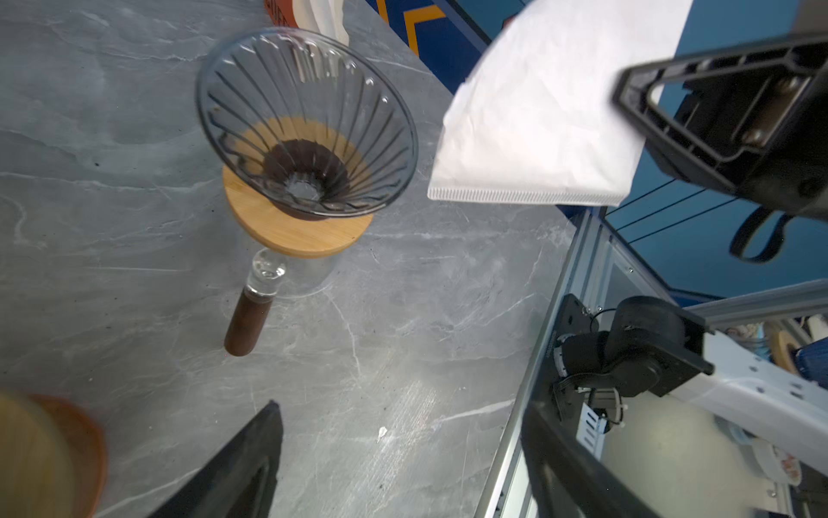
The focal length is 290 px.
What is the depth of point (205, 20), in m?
0.357
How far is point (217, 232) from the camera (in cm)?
27.7
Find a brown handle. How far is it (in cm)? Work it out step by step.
Pixel: (251, 311)
Opposite edges: (232, 318), (261, 329)
Size in pixels = √((261 - 232)² + (329 - 318)²) = 31 px
Physical size ≈ 2.1 cm
Distance from the camera = focal length × physical size / size in pixels = 290 × 2.1 / 31 = 19.6 cm
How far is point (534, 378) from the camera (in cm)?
37.7
